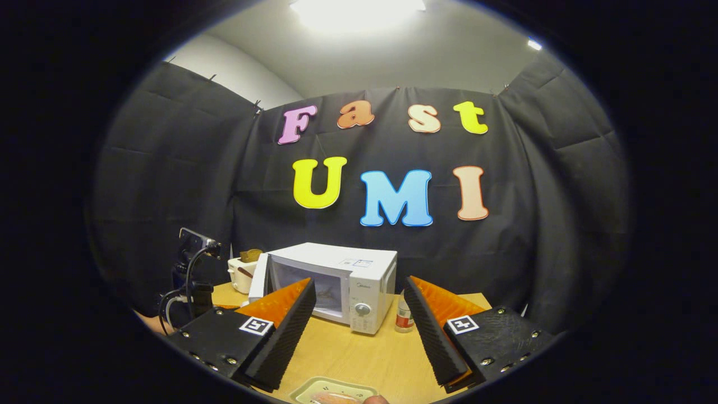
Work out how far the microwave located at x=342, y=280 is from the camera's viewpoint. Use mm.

436 millimetres.

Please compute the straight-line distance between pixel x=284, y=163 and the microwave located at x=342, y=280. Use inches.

36.7 inches.

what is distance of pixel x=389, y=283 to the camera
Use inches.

19.3 inches.

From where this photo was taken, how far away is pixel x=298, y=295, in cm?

11.3 centimetres.

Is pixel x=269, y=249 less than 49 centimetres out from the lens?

No.

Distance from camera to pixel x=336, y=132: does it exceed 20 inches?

Yes.

